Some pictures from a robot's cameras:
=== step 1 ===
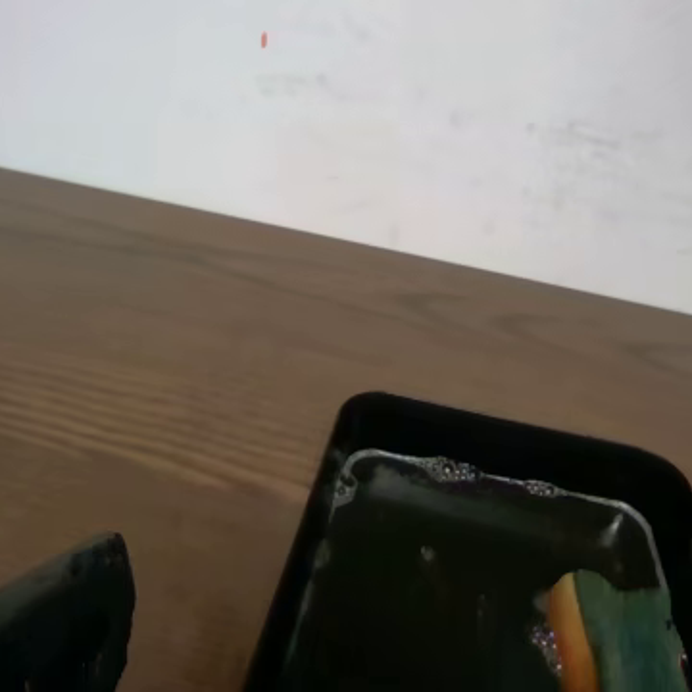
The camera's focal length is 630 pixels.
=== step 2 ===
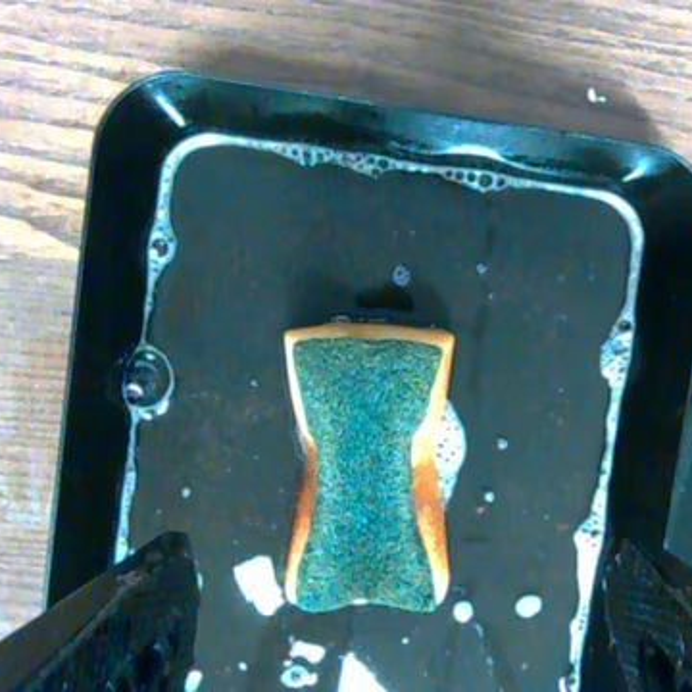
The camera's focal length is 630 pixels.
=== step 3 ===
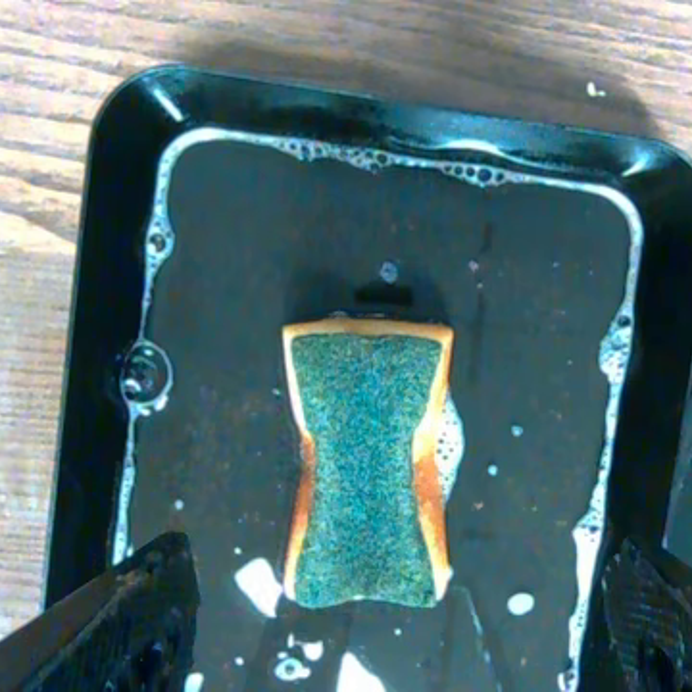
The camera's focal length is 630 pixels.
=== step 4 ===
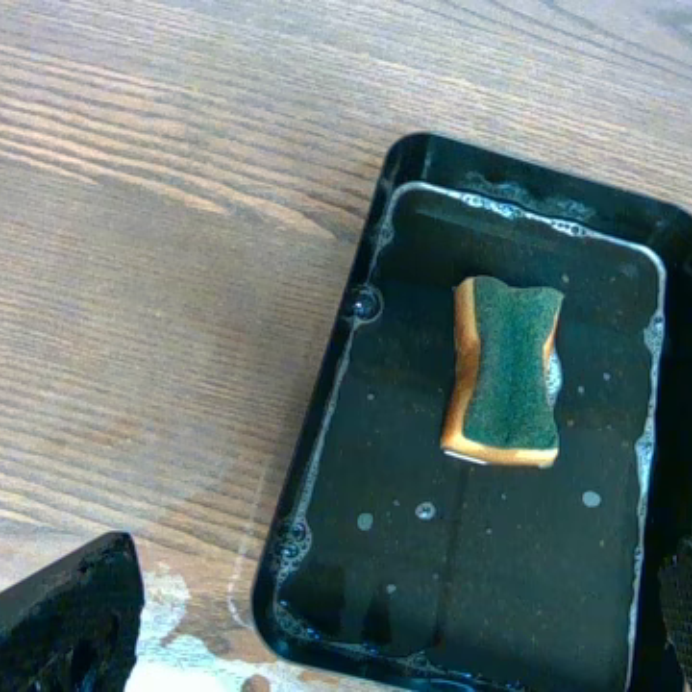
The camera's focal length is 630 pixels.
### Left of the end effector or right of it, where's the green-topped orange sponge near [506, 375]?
right

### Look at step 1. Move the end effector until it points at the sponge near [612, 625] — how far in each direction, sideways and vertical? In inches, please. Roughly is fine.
right: 3 in / down: 6 in

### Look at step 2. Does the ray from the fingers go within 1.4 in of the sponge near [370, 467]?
no

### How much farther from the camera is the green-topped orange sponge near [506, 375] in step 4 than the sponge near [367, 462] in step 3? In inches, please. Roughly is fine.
4 in

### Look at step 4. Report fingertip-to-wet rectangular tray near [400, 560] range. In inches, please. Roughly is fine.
8 in

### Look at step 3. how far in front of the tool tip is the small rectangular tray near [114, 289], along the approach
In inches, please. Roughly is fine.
4 in

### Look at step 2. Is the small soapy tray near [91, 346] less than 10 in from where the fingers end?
yes

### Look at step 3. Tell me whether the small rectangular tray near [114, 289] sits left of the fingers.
yes

